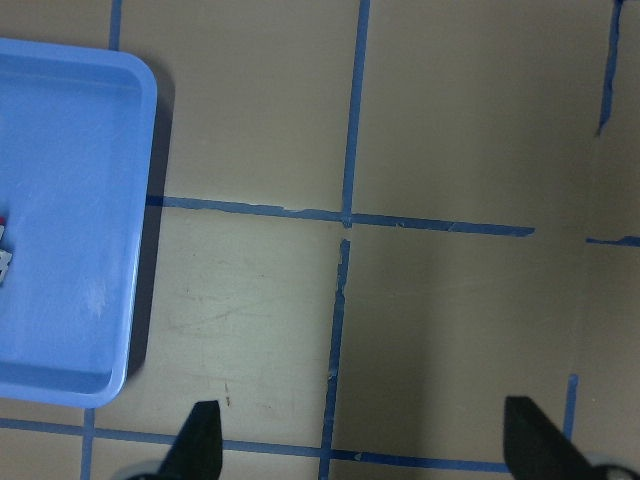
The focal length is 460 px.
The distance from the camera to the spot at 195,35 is 44.8 centimetres.
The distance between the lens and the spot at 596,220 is 45.6 centimetres.
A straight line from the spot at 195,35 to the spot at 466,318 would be 38.4 centimetres long.
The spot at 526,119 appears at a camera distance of 45.1 centimetres.
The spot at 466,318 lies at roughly 46.0 centimetres from the camera.
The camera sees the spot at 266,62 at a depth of 44.9 centimetres.
